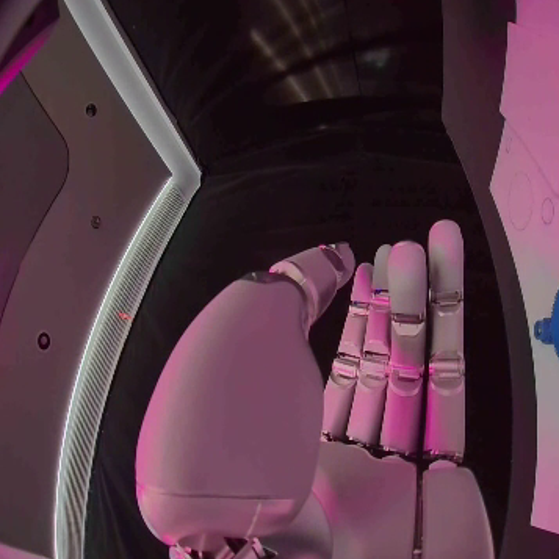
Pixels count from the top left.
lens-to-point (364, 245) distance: 0.71 meters.
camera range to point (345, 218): 0.79 meters.
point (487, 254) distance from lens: 0.47 meters.
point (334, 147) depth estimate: 1.00 meters.
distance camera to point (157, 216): 1.34 meters.
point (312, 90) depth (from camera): 1.03 meters.
